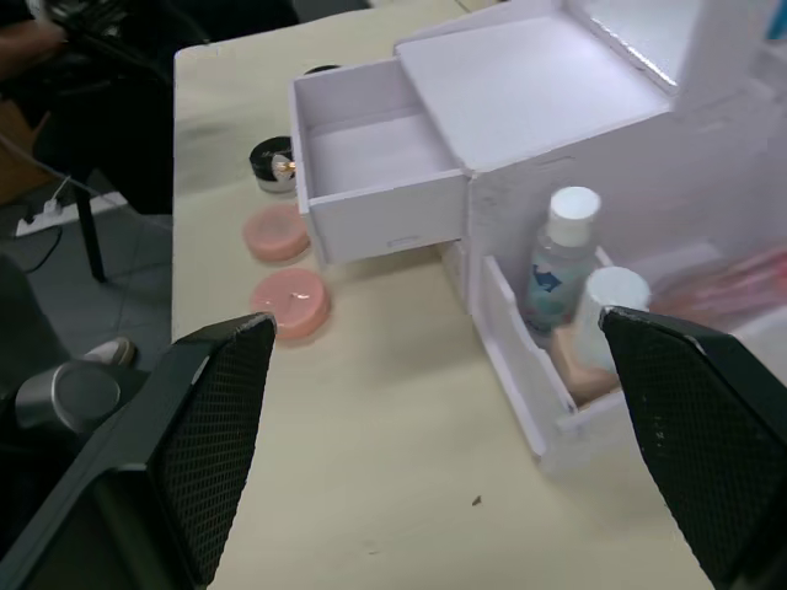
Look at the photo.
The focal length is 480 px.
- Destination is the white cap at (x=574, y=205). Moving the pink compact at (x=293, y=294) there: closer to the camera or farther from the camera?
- Closer.
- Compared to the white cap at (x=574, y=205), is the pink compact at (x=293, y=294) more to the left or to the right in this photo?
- Left.
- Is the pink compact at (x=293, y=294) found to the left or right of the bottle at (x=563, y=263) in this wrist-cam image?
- Left.
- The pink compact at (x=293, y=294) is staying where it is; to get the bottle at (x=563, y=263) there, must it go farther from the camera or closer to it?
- Farther.
